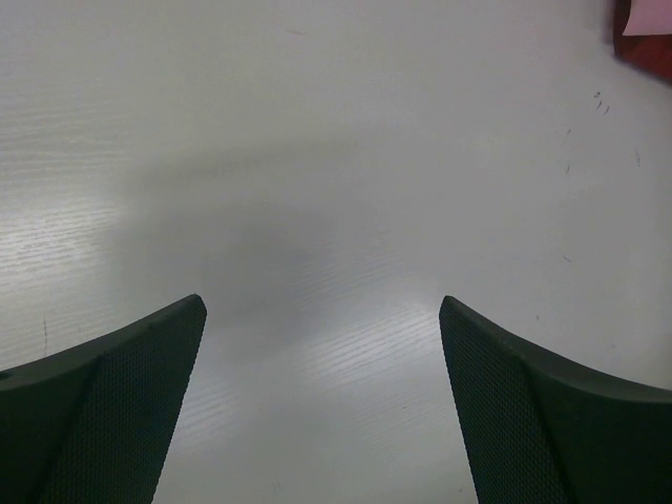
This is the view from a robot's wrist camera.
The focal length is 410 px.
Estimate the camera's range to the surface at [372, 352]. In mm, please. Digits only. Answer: 344
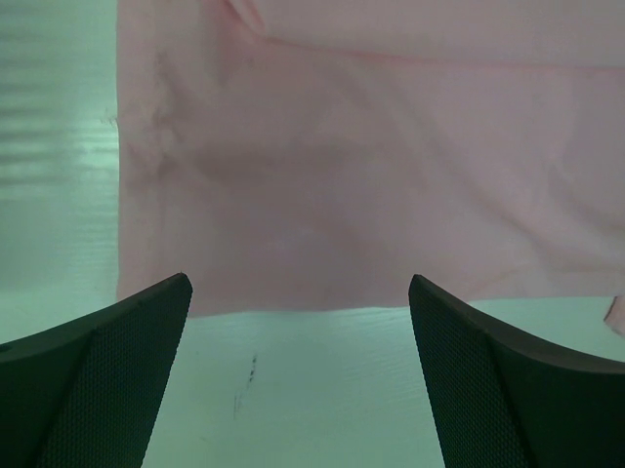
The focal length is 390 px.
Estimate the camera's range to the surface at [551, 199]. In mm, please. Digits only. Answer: 267
